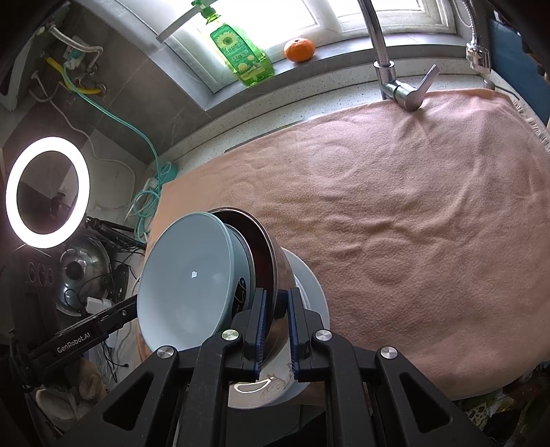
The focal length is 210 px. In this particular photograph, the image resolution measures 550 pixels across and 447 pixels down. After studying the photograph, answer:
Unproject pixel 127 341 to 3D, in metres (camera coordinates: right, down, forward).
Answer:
(-0.413, 0.282, 0.430)

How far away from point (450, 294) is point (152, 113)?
2.479 feet

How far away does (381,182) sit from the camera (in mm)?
239

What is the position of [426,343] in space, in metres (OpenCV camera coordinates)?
(0.152, 0.106, 0.156)

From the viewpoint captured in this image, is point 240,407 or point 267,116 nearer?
point 240,407

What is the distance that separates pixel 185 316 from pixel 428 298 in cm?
22.3

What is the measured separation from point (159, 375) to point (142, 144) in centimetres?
77.1

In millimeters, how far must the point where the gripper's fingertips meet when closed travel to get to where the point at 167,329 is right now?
86

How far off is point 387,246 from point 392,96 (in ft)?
0.859

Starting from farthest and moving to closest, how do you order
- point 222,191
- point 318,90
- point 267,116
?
1. point 267,116
2. point 318,90
3. point 222,191

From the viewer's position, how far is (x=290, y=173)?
31.3 cm

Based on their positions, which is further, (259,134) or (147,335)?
(259,134)

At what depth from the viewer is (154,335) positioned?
12.8 centimetres

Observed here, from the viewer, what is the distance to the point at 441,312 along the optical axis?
0.158m

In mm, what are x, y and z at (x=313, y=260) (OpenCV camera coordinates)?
(43, 25, 247)

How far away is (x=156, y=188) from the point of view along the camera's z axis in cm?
56.6

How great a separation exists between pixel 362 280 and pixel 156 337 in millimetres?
203

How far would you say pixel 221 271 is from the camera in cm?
13.6

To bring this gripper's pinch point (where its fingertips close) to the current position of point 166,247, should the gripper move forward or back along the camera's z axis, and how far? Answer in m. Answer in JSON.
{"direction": "forward", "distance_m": 0.026}

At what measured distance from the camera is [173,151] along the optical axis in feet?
1.995

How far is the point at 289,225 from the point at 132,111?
59.9cm

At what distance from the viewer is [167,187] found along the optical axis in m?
0.501

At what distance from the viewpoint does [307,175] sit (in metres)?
0.295

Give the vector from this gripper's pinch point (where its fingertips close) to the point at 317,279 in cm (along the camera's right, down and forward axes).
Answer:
(4.5, 0.9, 10.6)

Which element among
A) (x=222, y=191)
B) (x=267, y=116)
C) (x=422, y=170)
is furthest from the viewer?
(x=267, y=116)

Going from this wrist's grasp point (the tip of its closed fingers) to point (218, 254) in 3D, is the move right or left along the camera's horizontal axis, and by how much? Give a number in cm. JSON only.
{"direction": "left", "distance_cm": 4.0}

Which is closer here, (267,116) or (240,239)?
(240,239)
